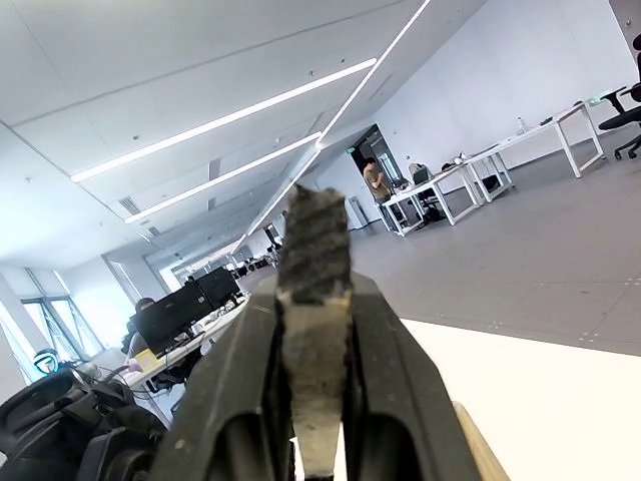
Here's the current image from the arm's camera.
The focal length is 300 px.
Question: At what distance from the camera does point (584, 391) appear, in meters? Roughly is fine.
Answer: 0.38 m

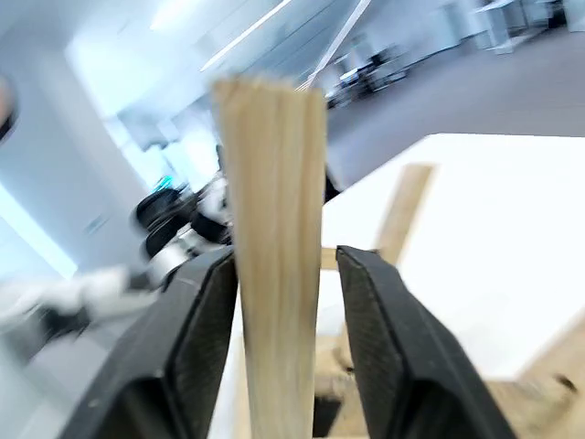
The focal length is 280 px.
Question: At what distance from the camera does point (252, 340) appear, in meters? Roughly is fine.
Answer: 0.09 m

